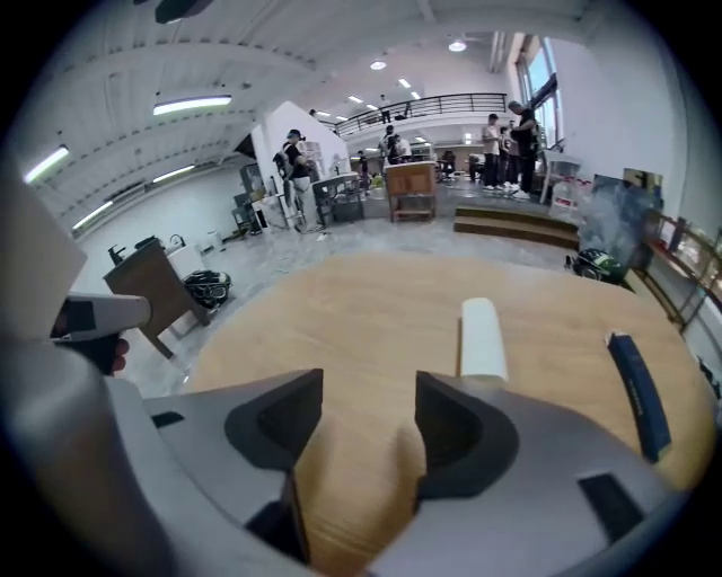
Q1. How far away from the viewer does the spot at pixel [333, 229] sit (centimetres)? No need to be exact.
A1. 257

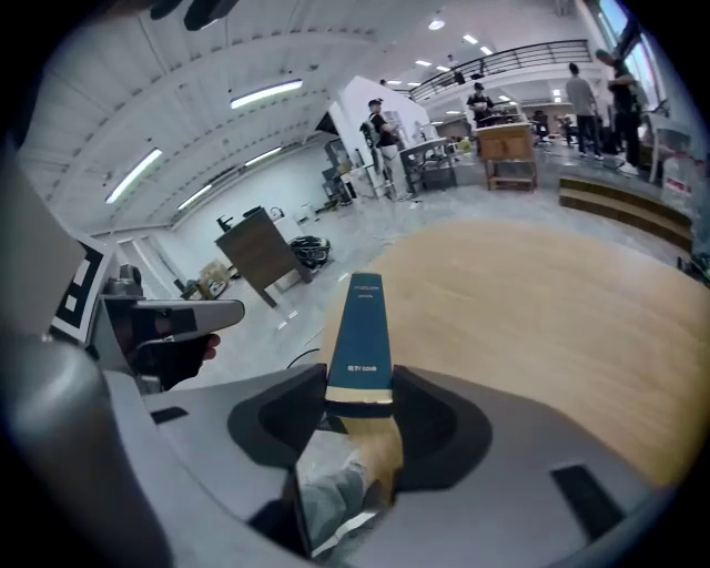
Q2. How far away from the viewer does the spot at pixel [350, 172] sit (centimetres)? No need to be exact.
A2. 343

